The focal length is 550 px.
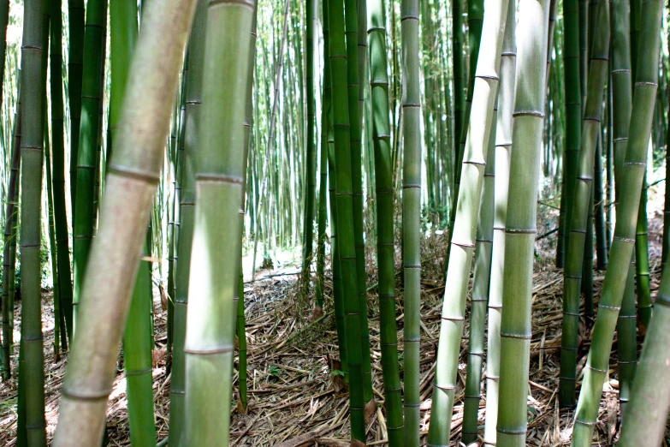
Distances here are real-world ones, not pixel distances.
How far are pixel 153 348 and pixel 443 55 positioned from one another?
2639 mm

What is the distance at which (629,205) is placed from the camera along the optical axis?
1.12 metres

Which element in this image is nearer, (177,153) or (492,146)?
(492,146)

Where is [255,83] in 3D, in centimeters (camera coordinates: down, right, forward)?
(-95, -54, 378)

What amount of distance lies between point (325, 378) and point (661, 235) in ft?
8.45

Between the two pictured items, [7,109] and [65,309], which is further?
[7,109]

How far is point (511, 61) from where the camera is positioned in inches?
42.4

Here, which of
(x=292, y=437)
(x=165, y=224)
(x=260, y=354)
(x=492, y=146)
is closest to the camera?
(x=492, y=146)

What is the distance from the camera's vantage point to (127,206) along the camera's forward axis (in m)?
0.50

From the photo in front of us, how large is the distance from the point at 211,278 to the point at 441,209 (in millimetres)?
3361

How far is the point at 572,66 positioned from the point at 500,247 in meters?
1.02

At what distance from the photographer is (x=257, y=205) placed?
12.4 feet

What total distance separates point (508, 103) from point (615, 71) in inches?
24.4

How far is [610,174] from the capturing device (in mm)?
2730

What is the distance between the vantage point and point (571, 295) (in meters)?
1.66

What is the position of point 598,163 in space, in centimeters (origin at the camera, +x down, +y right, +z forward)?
(-25, 110, 232)

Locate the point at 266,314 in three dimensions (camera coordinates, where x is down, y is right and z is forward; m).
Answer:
(0.46, -0.34, 2.79)

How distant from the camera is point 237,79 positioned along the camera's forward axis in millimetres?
568

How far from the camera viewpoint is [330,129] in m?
2.10

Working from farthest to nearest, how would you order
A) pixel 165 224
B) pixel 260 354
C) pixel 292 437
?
pixel 165 224 > pixel 260 354 > pixel 292 437

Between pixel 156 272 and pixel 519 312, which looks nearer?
pixel 519 312

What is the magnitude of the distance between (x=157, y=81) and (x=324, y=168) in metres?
1.87

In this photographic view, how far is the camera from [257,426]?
1.89 meters
